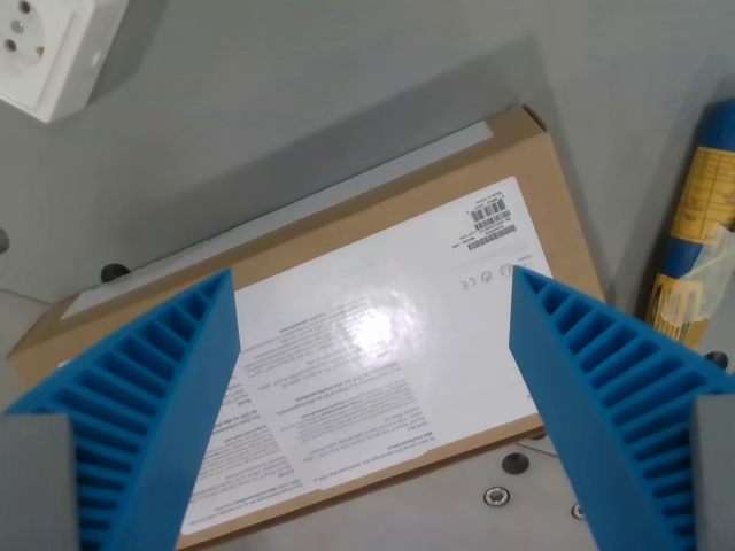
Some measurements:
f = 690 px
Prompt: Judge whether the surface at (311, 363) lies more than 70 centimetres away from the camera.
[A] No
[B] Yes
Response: [A] No

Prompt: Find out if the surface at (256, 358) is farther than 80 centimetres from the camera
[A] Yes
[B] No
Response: [B] No

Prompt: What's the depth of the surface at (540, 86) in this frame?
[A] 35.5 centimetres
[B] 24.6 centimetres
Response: [A] 35.5 centimetres

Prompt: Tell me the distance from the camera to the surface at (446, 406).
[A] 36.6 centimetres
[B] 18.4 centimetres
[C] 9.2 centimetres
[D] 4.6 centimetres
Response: [A] 36.6 centimetres

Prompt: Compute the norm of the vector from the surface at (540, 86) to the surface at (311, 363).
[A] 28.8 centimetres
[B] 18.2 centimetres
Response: [B] 18.2 centimetres

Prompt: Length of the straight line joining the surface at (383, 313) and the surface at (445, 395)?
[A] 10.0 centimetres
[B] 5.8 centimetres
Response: [B] 5.8 centimetres

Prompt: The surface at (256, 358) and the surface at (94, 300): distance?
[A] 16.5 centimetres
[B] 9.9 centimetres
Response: [B] 9.9 centimetres

